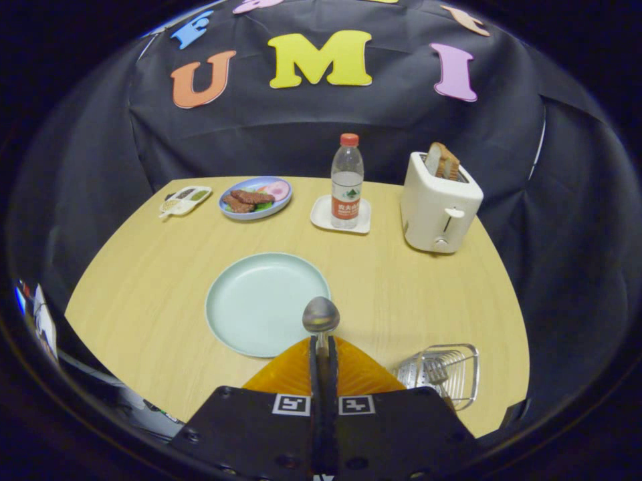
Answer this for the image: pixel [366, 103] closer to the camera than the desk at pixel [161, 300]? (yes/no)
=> No.
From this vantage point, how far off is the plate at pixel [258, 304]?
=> About 332 mm.
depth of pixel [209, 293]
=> About 324 mm.
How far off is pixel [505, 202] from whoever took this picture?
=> About 634 mm.
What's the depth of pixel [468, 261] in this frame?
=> About 385 mm.
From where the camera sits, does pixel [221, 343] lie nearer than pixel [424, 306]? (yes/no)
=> Yes.
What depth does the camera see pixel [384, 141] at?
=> About 642 mm.
